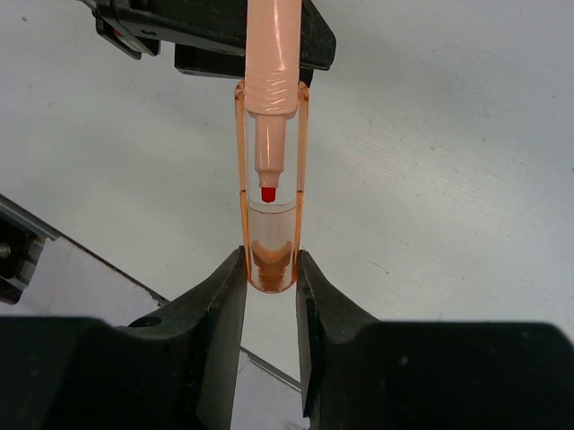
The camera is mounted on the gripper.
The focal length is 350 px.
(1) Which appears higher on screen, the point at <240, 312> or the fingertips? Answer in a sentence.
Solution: The fingertips are higher in the image.
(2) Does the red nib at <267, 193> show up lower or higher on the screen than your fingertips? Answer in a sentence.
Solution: The red nib at <267, 193> is higher in the camera image.
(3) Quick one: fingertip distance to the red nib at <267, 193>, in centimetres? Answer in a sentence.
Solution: Distance from the claw tips to the red nib at <267, 193> is estimated at 3.3 cm.
